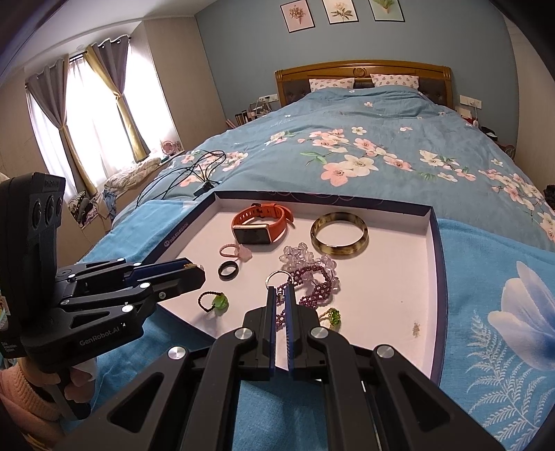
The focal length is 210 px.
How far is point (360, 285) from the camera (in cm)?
17.3
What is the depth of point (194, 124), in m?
2.155
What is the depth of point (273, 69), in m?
1.806
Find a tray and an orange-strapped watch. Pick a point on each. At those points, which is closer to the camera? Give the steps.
Tray: pixel (392, 298), depth ≈ 15.5 cm
Orange-strapped watch: pixel (247, 233), depth ≈ 23.2 cm
Compare the depths: 15.5 < 23.2
Answer: tray
